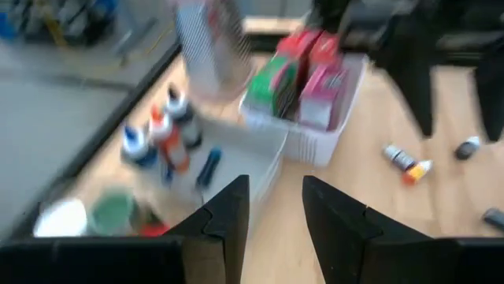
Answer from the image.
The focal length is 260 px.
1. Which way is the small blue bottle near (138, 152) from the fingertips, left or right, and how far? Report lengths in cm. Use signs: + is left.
15.7
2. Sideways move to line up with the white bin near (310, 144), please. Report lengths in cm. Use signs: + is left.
-6.4
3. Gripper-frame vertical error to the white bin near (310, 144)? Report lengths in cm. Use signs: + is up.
-6.0
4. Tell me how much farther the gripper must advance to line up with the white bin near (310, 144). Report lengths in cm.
22.0
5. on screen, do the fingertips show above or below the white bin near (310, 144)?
below
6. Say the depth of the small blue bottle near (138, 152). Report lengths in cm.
32.3
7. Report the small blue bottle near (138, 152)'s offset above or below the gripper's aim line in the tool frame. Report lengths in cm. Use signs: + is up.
-6.5
